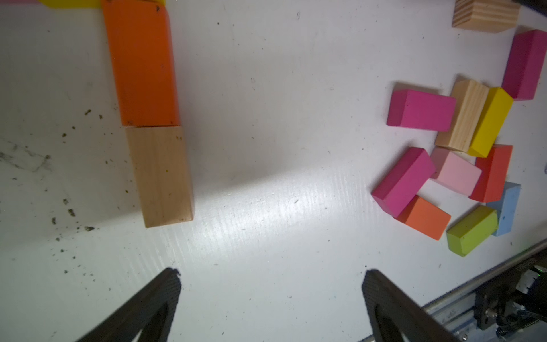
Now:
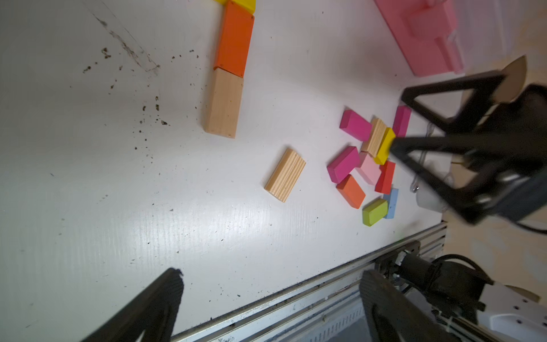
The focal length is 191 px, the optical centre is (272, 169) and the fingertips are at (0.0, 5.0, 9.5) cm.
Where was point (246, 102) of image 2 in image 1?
[204, 151]
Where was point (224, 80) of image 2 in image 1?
[145, 143]
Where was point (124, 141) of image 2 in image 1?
[46, 269]
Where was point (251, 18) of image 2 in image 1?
[158, 9]
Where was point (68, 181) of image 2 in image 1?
out of view
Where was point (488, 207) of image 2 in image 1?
out of view
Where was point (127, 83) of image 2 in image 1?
[15, 198]
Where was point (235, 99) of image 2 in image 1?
[173, 166]
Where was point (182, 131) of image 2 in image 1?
[119, 230]
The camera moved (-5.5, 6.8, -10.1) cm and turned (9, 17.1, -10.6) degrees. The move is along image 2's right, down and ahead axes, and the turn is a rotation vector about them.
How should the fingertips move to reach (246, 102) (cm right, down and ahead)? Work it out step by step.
Match in image 1: (204, 151)
Lens distortion: small
Corrected for the turn = (204, 151) rotated by (-9, -17.1, 10.6) degrees = (134, 161)
Disparity in x = 134 - 246 = -112 px
Pixels from centre = 134 - 272 = -138 px
Depth = (focal length × move right - pixels from centre × move ahead) / disparity = (191 × (-5.5) - (-138) × (-10.1)) / (-112) = (-1050.5 - 1393.8) / (-112) = -2444.3 / (-112) = 21.8 cm
Right of the camera ≈ -3.0 cm
Down from the camera ≈ -7.2 cm
Offset = (right, down, depth) - fingertips = (-3.0, -7.2, 21.8) - (0.0, 5.0, 9.5) = (-3.0, -12.2, 12.3) cm
Is that point where the fingertips would close? no
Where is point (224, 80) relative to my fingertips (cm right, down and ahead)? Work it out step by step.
Match in image 1: (145, 143)
Lens distortion: small
Corrected for the turn = (145, 143) rotated by (-9, -17.1, 10.6) degrees = (51, 135)
Disparity in x = 51 - 224 = -173 px
Pixels from centre = 51 - 272 = -221 px
Depth = (focal length × move right - pixels from centre × move ahead) / disparity = (191 × (-5.5) - (-221) × (-10.1)) / (-173) = (-1050.5 - 2232.1) / (-173) = -3282.6 / (-173) = 19.0 cm
Right of the camera ≈ -4.7 cm
Down from the camera ≈ -8.3 cm
Offset = (right, down, depth) - fingertips = (-4.7, -8.3, 19.0) - (0.0, 5.0, 9.5) = (-4.7, -13.3, 9.5) cm
Is that point where the fingertips would close? no
